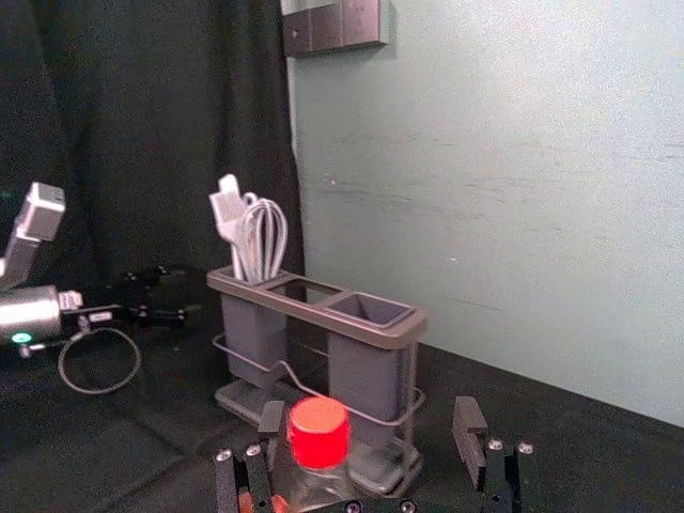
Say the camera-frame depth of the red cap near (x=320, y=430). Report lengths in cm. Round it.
20
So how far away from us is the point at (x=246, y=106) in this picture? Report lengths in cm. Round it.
98
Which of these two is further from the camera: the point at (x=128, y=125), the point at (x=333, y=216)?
point at (x=333, y=216)
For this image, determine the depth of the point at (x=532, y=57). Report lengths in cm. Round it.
71
